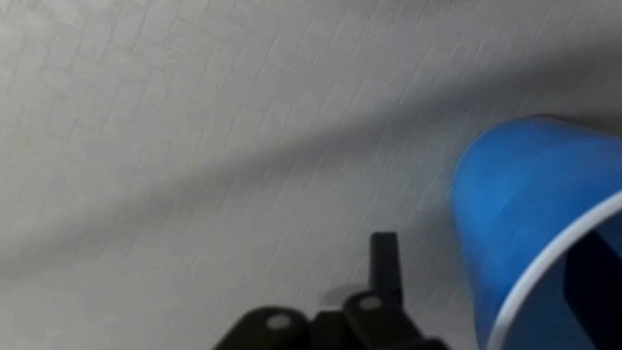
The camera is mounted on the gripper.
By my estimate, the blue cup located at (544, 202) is 13.2cm from the camera.
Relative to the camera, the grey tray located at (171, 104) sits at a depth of 22.1cm.
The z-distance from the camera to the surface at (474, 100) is 21.8cm.
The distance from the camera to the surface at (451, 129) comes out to 22.1cm.
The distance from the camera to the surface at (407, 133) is 22.2cm.
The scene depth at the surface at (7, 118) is 22.4cm.
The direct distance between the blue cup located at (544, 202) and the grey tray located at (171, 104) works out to 13.9cm.
